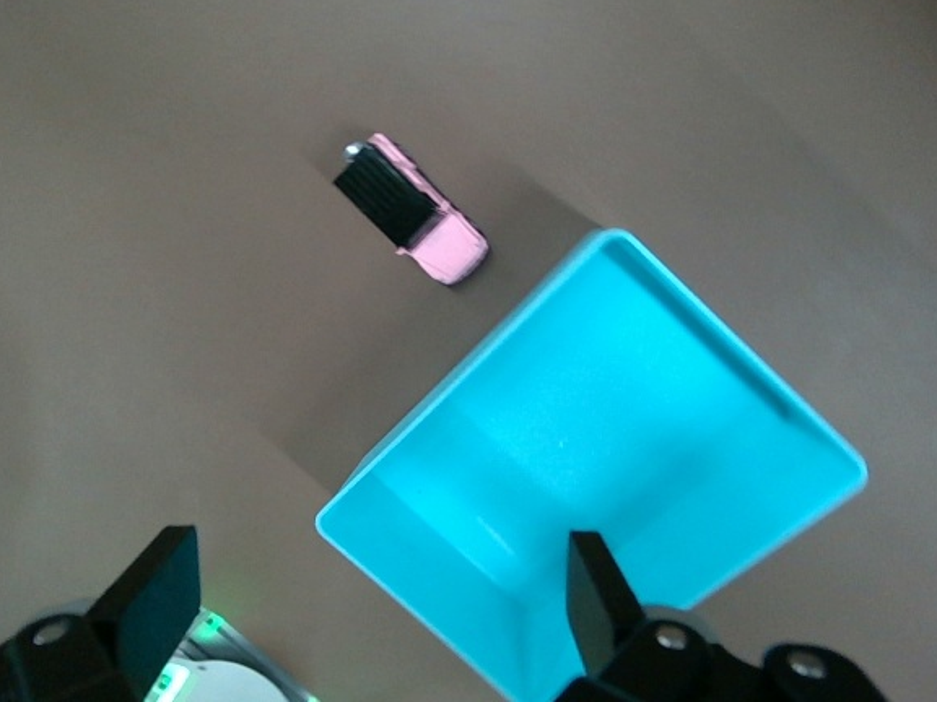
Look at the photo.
Q: Which way along the image's horizontal axis does the bin at 605,460 need to go to meet the jeep at 410,231? Reply with left or right.
A: left
Q: Vertically in the frame, which direction is the jeep at 410,231 from the bin at 605,460: down or up?
A: up
